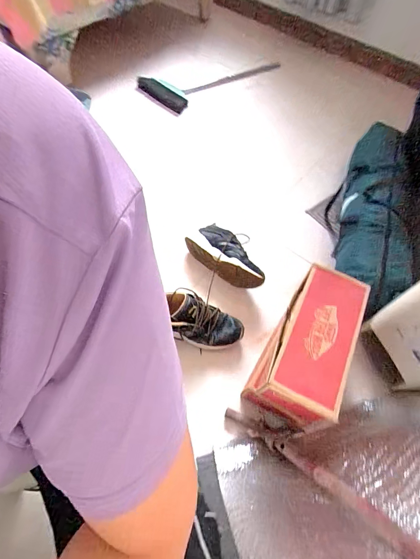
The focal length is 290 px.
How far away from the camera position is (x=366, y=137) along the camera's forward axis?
1.073m

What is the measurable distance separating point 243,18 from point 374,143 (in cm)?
128.7

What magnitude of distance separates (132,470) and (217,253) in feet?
2.359

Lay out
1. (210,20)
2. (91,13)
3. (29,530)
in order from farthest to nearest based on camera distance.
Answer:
(210,20), (91,13), (29,530)

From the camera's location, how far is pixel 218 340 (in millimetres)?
779

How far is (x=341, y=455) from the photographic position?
0.555m

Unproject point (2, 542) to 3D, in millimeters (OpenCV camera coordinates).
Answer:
(-457, 581, 636)

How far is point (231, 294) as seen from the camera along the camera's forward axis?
3.085 ft

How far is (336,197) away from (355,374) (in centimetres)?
64.6

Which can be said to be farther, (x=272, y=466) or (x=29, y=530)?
(x=29, y=530)

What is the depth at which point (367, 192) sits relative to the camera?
938mm

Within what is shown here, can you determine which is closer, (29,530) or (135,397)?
(135,397)

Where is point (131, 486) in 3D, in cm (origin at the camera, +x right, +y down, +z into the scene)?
(-4.5, 11.8, 16.5)

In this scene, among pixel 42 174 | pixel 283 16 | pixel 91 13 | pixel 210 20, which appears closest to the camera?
pixel 42 174

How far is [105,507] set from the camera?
0.166 m

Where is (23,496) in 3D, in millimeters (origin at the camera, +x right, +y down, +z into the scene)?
(-458, 533, 710)

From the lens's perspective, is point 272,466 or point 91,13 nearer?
point 272,466

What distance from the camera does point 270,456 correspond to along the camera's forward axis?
626 mm

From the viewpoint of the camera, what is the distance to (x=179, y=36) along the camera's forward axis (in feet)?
7.329

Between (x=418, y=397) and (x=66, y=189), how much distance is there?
825 mm

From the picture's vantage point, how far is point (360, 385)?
2.524ft

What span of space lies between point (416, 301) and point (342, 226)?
0.437m

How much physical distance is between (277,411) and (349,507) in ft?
0.721
